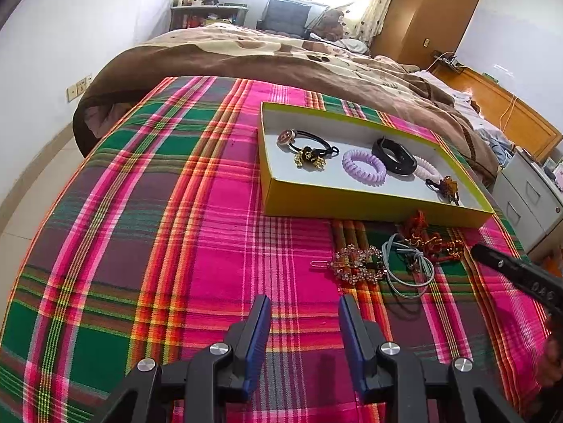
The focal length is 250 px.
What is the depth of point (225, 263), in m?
0.151
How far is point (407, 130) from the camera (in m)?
0.423
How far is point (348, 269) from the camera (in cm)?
16.6
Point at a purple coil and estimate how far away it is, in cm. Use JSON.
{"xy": [375, 177], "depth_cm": 24.6}
